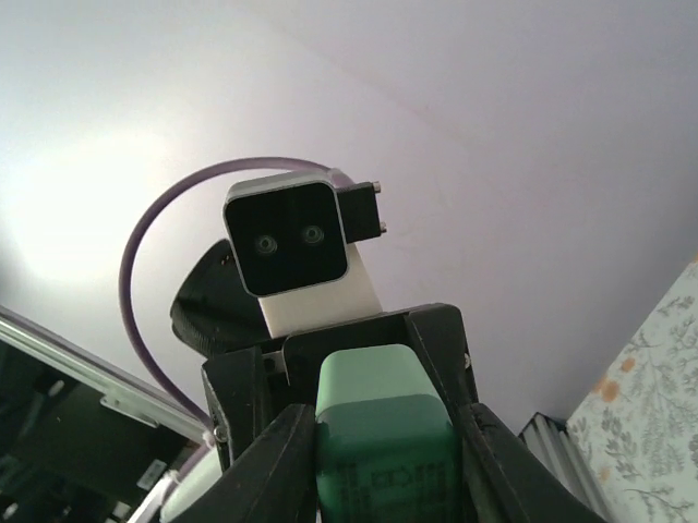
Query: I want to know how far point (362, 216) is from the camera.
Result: 18.9 centimeters.
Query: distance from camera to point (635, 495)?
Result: 43.9 centimeters.
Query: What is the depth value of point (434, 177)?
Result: 61.3 centimeters.
